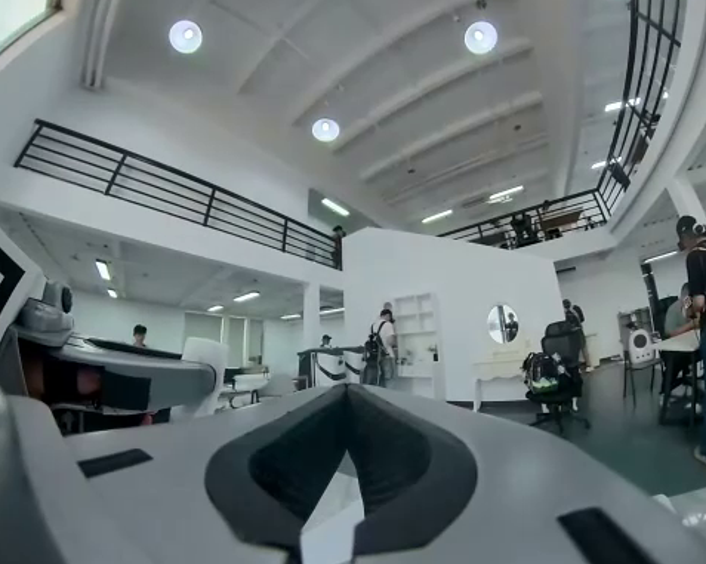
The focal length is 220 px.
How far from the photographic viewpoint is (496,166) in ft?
17.68

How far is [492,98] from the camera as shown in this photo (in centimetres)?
361.6

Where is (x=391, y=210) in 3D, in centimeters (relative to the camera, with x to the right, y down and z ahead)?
(128.2, -236.4, 717.1)

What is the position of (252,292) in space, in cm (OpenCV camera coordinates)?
(-225.5, 23.7, 475.8)

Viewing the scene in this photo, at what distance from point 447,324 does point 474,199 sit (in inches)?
208.47

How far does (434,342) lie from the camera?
327.1cm

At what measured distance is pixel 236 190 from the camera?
11.416ft

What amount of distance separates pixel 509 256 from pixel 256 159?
15.615 feet

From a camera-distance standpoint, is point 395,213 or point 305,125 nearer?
point 305,125

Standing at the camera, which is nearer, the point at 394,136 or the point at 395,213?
the point at 394,136

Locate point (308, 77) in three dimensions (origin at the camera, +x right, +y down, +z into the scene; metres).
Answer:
(-0.855, -3.939, 3.355)

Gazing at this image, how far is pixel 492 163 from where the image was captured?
5.29m

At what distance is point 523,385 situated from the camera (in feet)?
8.11

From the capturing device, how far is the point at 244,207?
356.4 cm

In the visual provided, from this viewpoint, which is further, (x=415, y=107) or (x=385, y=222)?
(x=385, y=222)

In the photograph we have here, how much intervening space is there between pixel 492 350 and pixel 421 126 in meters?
4.99

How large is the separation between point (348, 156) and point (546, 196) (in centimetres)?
637.2

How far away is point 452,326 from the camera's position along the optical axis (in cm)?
321.8

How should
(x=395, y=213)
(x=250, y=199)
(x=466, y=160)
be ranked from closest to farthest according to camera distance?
(x=250, y=199)
(x=466, y=160)
(x=395, y=213)

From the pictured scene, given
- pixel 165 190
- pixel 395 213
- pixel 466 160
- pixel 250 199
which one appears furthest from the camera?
pixel 395 213

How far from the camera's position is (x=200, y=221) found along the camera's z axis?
299.2cm

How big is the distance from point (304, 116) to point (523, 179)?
6562mm

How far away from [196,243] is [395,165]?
5.14 m
